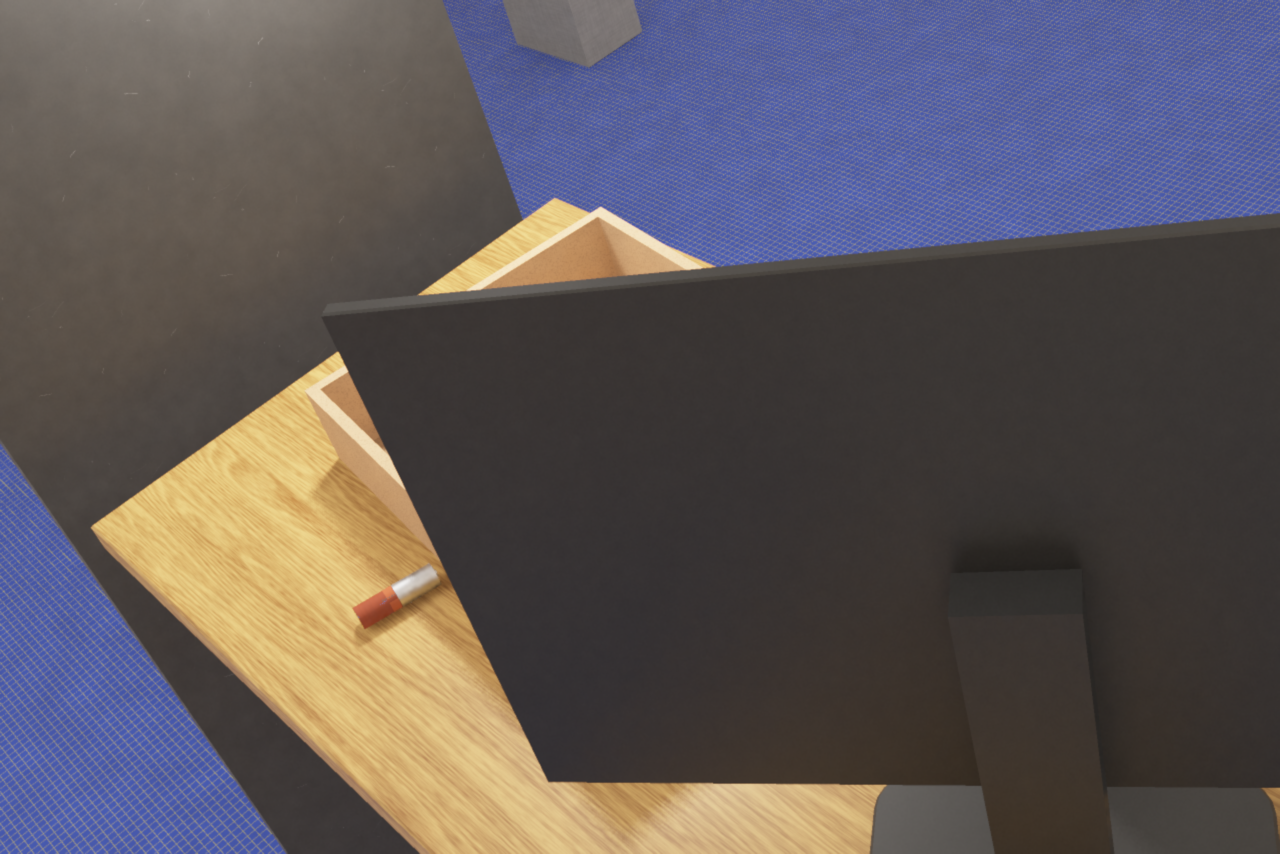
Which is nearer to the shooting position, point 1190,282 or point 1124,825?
point 1190,282

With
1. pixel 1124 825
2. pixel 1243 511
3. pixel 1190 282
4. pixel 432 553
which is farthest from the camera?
pixel 432 553

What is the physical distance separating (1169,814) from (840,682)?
249 millimetres

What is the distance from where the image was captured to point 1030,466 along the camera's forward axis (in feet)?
2.108

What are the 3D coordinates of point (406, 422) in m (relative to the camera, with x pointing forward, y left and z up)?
(0.693, 0.101, 0.002)

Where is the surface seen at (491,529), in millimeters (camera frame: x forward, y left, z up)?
(731, 68, -47)

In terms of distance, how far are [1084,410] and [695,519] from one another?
0.577 feet

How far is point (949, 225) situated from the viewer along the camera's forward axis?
9.031ft

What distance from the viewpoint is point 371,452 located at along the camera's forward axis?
1.201 metres

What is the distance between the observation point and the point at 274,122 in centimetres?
143.6

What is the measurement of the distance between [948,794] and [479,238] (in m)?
0.888

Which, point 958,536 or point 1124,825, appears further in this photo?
point 1124,825

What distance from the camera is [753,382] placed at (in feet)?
2.099

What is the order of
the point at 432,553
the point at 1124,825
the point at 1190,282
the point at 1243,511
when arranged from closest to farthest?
1. the point at 1190,282
2. the point at 1243,511
3. the point at 1124,825
4. the point at 432,553

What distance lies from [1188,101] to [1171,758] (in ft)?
7.662

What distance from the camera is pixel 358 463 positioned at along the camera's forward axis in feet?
4.150

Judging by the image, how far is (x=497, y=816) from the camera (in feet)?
3.318

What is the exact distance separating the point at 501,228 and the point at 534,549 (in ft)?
3.142

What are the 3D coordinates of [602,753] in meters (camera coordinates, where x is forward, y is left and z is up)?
(0.837, 0.020, -0.171)

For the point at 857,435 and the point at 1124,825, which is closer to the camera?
the point at 857,435

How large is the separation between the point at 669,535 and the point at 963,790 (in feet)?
1.054

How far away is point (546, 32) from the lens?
3.567 metres

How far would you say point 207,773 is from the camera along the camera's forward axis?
2.241 metres
